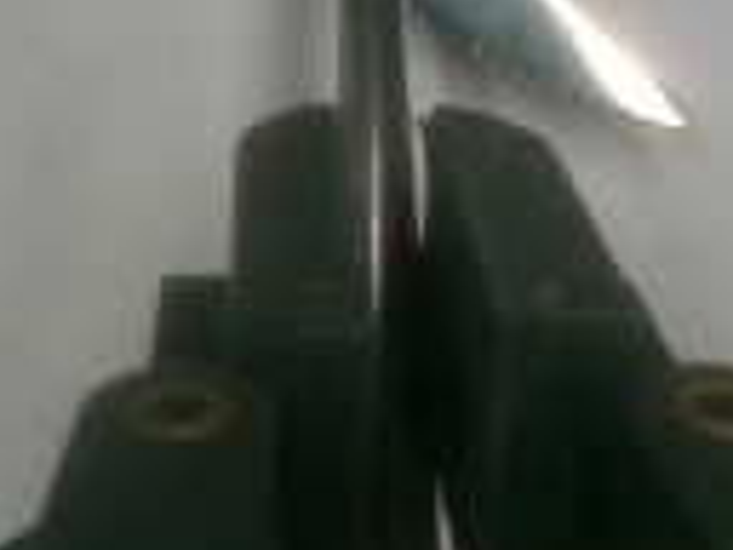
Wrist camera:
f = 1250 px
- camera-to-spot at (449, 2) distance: 0.141 m
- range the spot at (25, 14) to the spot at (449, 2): 0.049 m
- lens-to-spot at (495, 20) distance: 0.142 m
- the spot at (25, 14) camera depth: 0.139 m
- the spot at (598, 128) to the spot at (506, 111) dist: 0.010 m
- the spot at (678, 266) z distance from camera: 0.139 m
